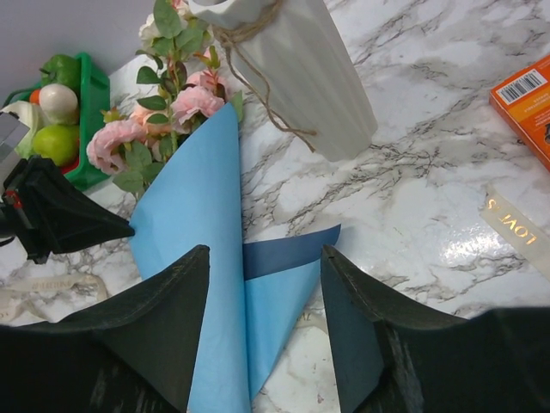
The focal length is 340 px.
1. Hauling the vase located at (298, 52) over to the orange packet located at (520, 99), which side of the vase located at (298, 52) is the trailing side, left or right?
left
2. If the gripper moved sideways into the orange packet located at (520, 99), which side of the gripper, left or right, would trail behind the contact, as the camera sees it?
left
